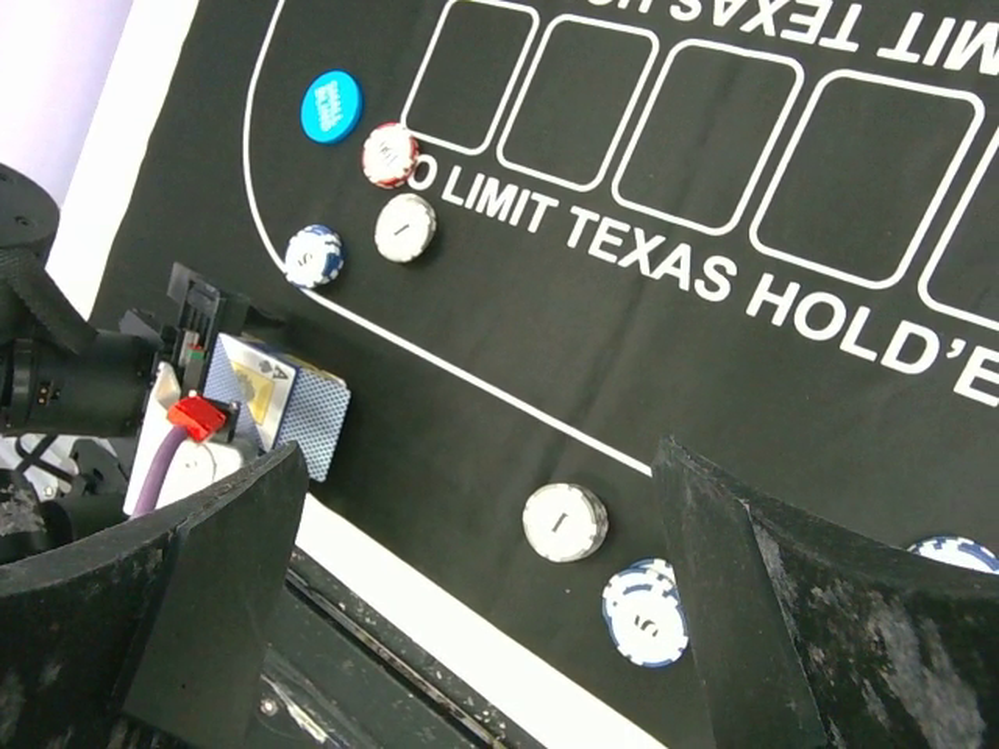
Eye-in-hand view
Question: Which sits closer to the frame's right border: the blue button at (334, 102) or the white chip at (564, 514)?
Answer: the white chip

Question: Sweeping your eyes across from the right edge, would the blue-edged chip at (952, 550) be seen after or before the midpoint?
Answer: before

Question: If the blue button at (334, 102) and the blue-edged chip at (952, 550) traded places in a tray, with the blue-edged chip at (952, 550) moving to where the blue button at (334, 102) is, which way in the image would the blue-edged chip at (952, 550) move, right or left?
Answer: left

